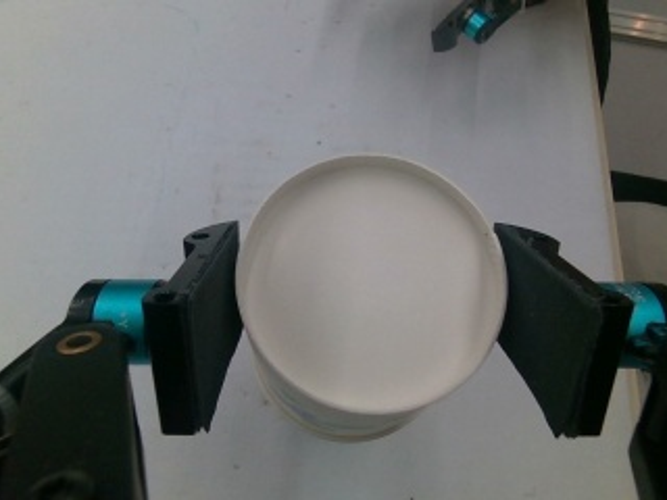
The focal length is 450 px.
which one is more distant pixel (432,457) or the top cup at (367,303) pixel (432,457)
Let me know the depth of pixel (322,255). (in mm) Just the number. 90
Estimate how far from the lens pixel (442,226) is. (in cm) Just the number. 9.3
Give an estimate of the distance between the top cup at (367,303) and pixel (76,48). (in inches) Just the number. 14.4
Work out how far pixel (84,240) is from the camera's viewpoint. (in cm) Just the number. 28.6
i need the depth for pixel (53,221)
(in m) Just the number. 0.289
